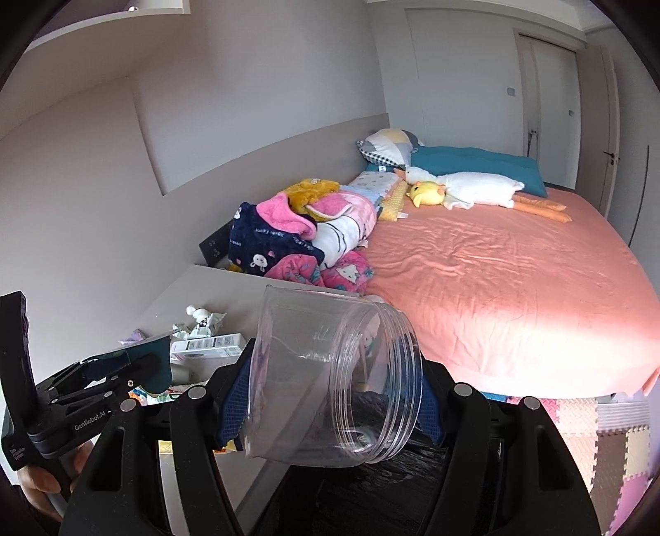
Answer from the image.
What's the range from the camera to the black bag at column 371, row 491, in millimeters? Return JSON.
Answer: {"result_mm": 366}
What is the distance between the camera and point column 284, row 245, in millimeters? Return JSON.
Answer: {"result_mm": 650}
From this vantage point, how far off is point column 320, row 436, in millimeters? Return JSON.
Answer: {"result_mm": 87}
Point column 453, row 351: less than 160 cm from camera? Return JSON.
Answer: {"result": true}
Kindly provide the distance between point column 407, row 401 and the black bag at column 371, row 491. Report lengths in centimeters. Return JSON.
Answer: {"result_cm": 47.2}
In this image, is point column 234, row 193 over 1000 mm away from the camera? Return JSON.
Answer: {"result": false}
